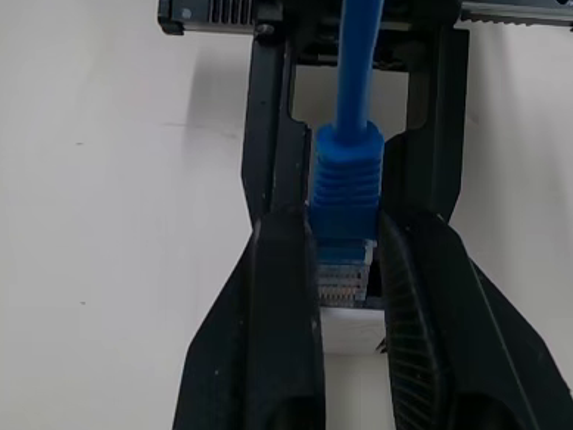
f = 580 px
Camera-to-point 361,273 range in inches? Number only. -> 4.1
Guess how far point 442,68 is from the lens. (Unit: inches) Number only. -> 5.0
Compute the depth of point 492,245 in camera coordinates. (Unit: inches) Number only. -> 7.1
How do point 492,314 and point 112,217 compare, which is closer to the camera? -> point 492,314
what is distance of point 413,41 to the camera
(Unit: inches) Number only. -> 5.2
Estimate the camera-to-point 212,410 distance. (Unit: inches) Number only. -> 2.4
